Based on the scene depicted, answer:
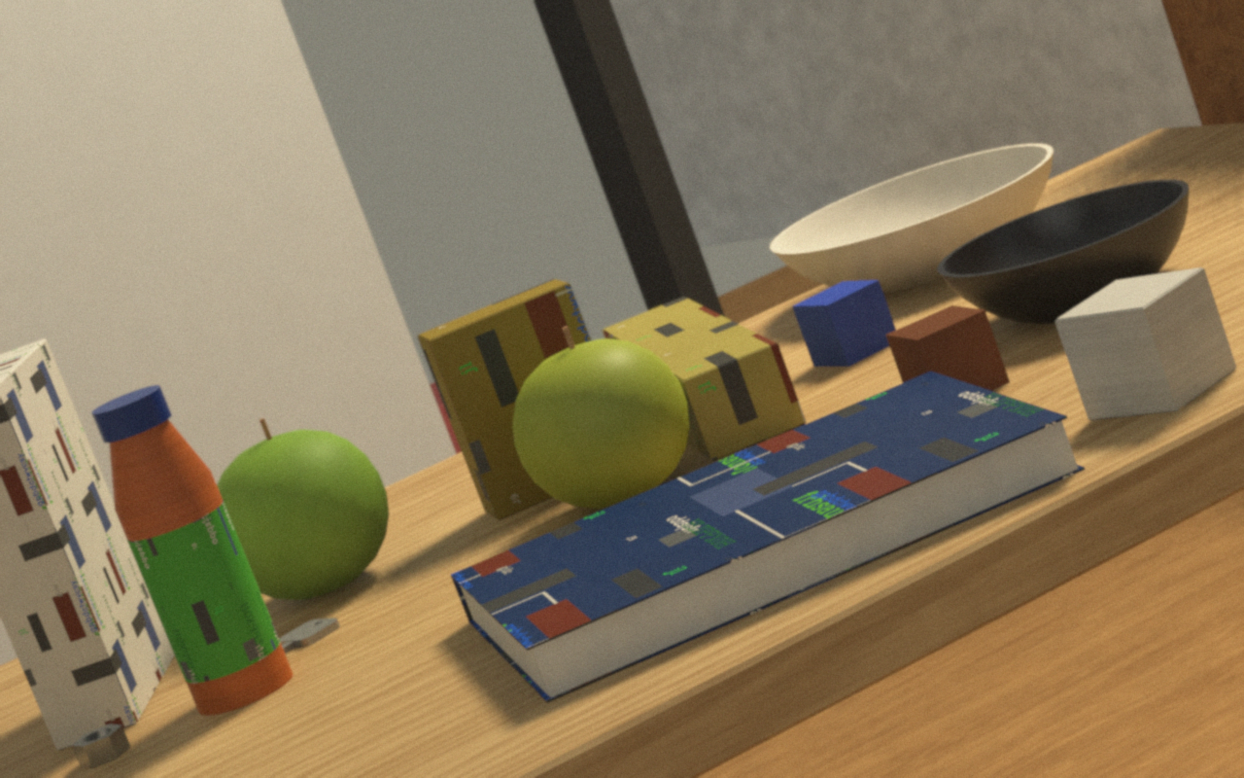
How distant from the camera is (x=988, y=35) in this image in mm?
6098

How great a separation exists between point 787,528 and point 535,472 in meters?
0.230

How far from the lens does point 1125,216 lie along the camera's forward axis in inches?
55.34

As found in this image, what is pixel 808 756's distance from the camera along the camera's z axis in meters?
3.444

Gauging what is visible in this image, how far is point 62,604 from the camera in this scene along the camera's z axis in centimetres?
124.5

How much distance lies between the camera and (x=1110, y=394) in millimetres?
1164

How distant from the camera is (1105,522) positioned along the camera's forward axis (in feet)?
3.597

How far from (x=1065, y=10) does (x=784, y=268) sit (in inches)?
35.09

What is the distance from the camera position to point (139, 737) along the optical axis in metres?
1.234

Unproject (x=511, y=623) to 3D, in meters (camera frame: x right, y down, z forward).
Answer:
(-0.041, 0.088, 1.110)

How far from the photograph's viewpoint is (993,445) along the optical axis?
1107 mm

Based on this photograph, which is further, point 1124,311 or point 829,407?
point 829,407

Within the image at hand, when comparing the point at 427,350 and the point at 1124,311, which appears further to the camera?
the point at 427,350

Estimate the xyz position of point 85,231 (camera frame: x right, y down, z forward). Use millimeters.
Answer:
(-670, -196, 3693)

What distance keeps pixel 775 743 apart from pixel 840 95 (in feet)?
10.422

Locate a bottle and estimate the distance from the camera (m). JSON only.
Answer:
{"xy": [190, 557], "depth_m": 1.208}

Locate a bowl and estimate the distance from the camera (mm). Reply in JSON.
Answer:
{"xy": [1062, 233], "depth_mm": 1420}

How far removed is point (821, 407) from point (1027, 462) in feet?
0.848

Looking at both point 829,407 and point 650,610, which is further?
point 829,407
